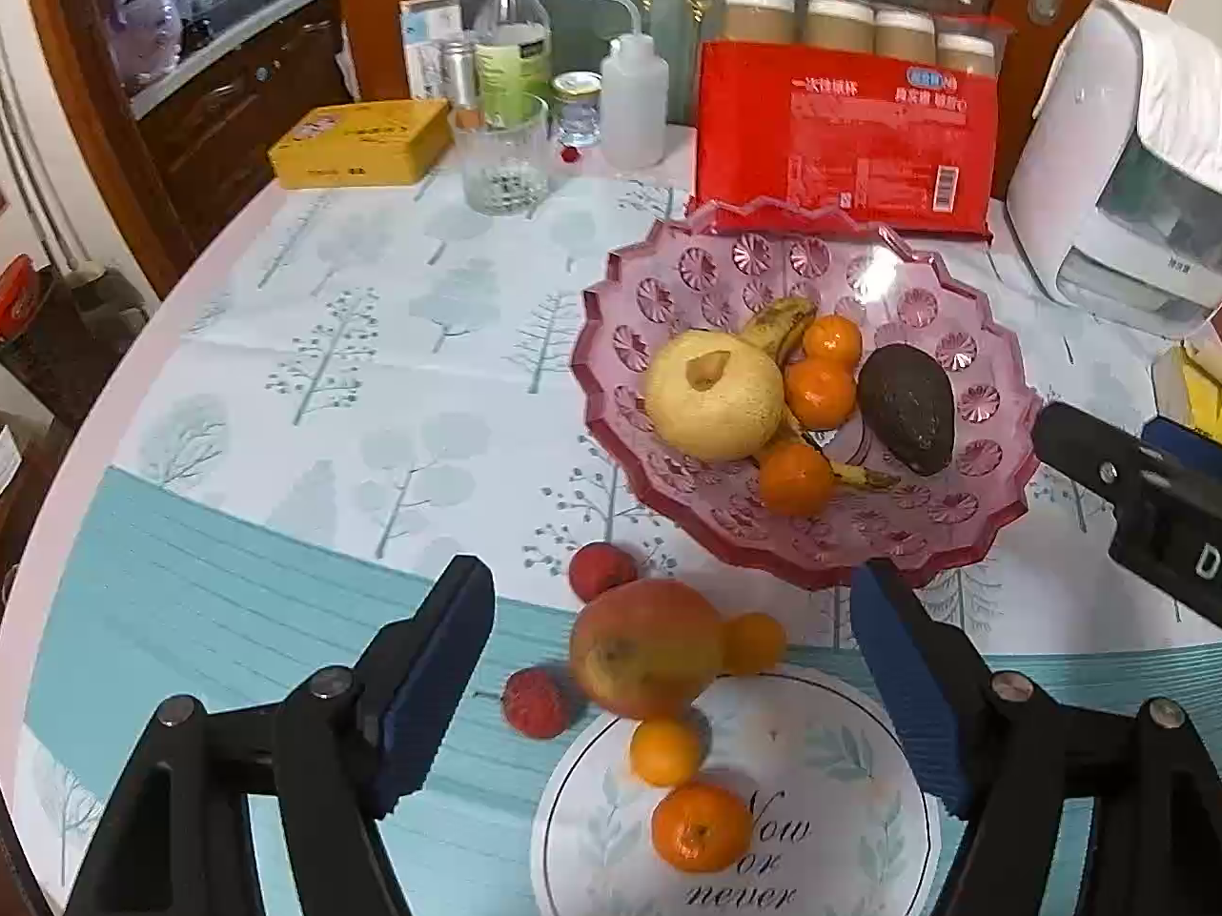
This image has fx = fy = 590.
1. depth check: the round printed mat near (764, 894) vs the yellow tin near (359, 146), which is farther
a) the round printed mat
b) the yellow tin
b) the yellow tin
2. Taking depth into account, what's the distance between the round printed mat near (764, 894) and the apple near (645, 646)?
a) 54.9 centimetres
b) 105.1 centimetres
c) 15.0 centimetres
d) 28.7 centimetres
c) 15.0 centimetres
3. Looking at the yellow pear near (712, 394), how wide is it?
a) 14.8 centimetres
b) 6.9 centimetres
b) 6.9 centimetres
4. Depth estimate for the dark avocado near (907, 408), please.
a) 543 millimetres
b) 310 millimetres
b) 310 millimetres
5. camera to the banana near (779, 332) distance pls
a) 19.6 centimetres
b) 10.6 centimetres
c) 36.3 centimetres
c) 36.3 centimetres
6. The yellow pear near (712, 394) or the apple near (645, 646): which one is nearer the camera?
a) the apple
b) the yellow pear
a) the apple
